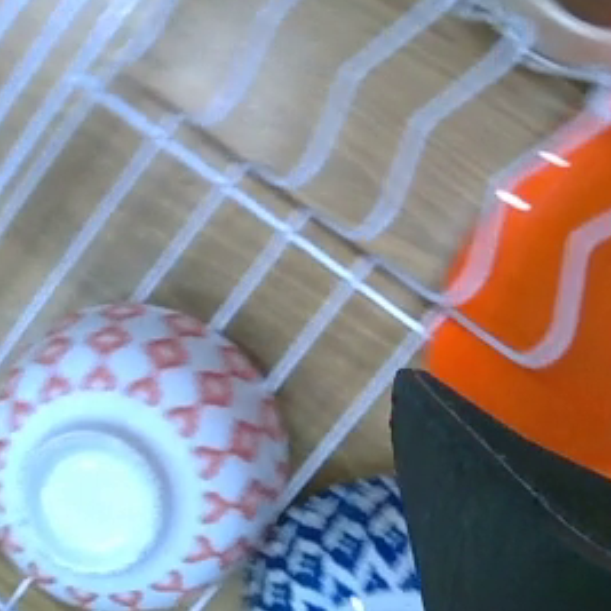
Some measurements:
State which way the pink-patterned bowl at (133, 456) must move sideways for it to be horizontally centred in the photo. right
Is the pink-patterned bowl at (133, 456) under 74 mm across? no
